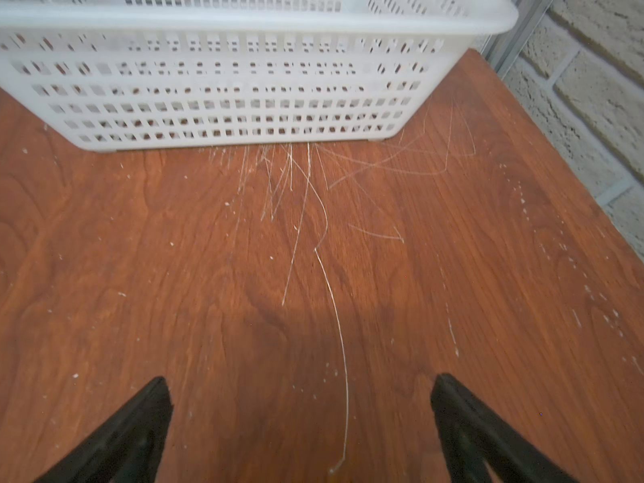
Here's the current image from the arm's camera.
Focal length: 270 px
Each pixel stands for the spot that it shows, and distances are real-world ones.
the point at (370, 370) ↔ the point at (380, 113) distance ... 17.8 cm
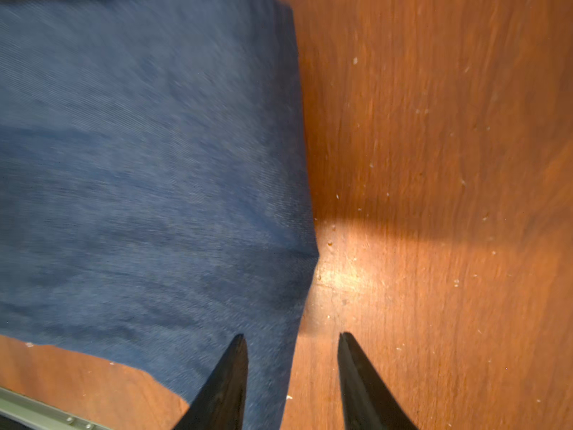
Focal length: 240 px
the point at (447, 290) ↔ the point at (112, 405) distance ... 32.8 cm
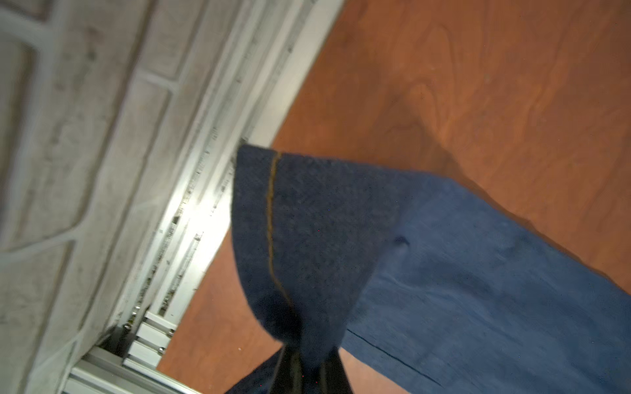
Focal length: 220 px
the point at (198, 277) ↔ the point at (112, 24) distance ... 21.6 cm
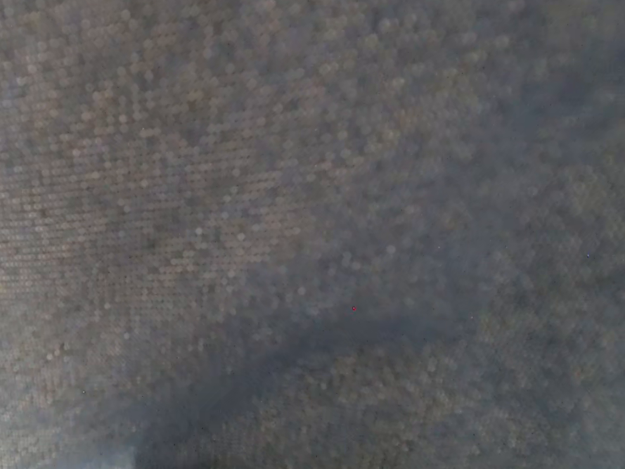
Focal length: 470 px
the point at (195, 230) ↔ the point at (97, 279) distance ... 2.0 cm
